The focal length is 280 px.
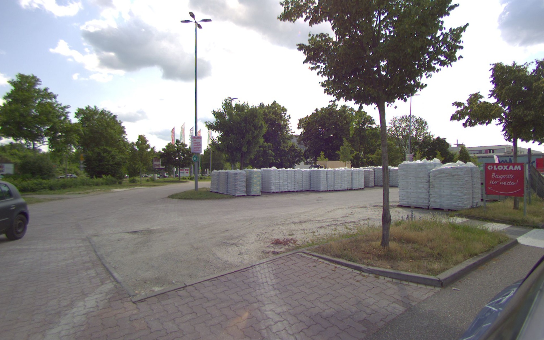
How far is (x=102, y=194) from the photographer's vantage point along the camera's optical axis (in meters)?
20.8

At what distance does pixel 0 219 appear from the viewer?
5.81m

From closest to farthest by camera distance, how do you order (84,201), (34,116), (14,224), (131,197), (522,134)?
1. (14,224)
2. (522,134)
3. (84,201)
4. (131,197)
5. (34,116)

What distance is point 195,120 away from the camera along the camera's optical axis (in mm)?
21003

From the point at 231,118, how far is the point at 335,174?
31.8 feet

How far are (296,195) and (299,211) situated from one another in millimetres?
7509

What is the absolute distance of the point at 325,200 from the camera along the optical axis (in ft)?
50.8

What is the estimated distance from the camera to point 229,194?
17.1 meters

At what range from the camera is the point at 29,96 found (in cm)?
3579

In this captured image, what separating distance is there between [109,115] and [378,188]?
164ft

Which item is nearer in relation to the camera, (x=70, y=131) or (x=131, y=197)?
(x=131, y=197)

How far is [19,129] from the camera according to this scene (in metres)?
37.2

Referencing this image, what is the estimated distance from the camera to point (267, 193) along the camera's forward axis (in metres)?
19.8

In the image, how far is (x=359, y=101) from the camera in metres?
5.03

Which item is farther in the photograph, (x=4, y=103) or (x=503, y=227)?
(x=4, y=103)

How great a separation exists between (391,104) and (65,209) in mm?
13579

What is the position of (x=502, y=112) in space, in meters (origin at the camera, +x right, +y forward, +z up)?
(7.69, 9.22, 1.70)

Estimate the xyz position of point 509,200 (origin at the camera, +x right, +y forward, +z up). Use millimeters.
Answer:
(10152, 11831, -1353)

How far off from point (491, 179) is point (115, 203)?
16.3 metres

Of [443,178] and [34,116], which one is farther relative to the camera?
[34,116]

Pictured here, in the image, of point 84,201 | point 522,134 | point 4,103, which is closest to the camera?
point 522,134

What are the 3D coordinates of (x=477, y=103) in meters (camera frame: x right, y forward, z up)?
(7.22, 9.72, 2.11)

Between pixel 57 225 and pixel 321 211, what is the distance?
857 centimetres
